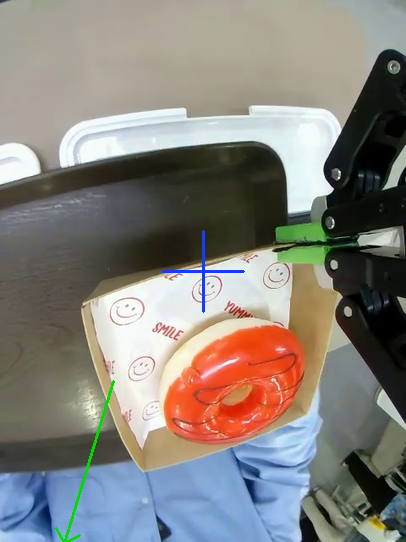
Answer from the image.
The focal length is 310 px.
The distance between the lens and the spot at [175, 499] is 0.42 metres.
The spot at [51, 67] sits 0.33 metres from the camera.
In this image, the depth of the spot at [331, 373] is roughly 2.21 metres.
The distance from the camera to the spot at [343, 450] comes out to 2.89 metres.
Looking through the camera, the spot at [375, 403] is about 2.72 metres away.
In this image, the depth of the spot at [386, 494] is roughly 2.39 metres.
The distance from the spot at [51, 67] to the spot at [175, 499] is 0.70 metres.
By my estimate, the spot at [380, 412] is 2.85 metres from the camera.
